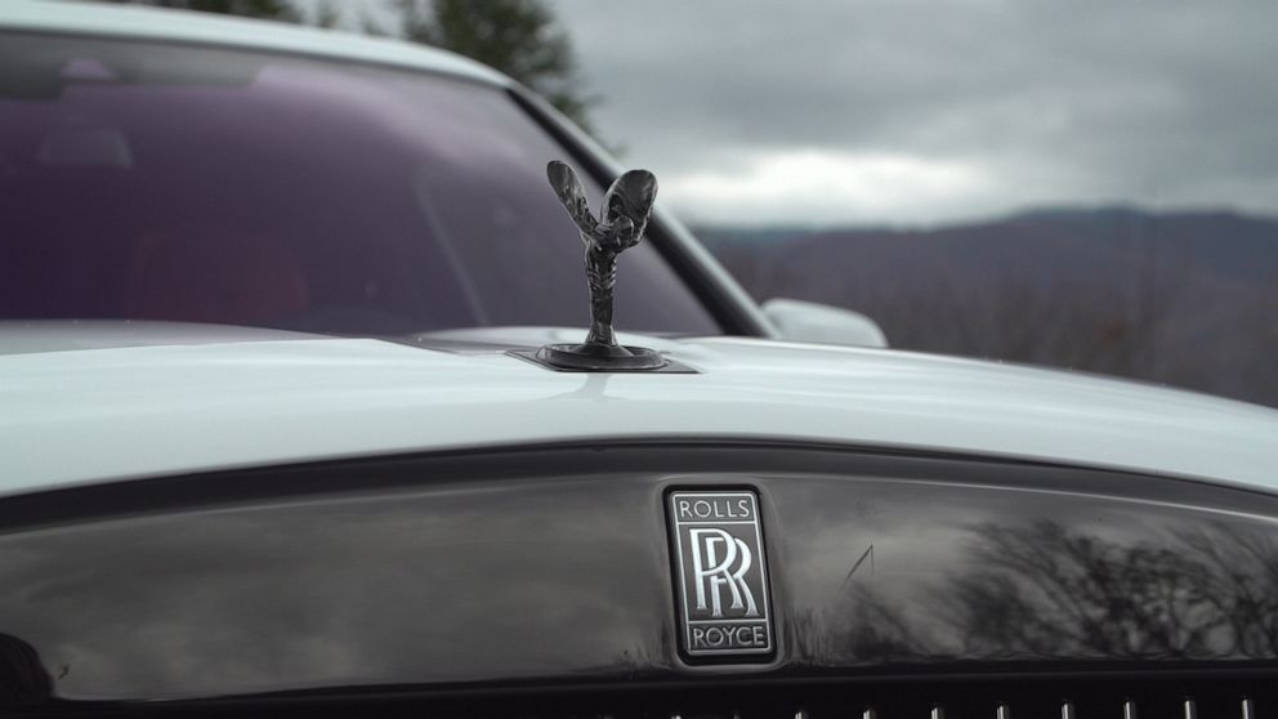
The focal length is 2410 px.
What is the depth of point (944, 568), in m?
1.008
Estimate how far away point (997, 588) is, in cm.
101.2
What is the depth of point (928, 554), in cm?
100.7
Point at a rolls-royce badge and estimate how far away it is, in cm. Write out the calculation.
Pixel: (720, 575)
Opposite edges: (709, 491), (732, 659)
Apparent size = √((732 - 709)² + (659 - 491)²) = 170 px
True size ≈ 6.8 cm
Depth = focal length × true size / apparent size = 2410 × 6.8 / 170 = 96.4 cm
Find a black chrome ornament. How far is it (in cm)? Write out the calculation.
Pixel: (603, 267)
Opposite edges: (600, 370), (613, 182)
Apparent size = √((613 - 600)² + (370 - 182)²) = 188 px
True size ≈ 8.9 cm
Depth = focal length × true size / apparent size = 2410 × 8.9 / 188 = 114.1 cm
